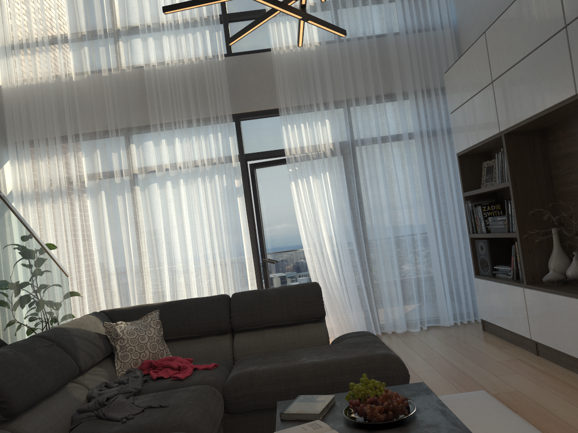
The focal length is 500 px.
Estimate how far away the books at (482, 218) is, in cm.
458.4
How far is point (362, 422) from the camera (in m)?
2.011
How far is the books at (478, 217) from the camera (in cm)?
467.5
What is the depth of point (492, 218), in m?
4.370
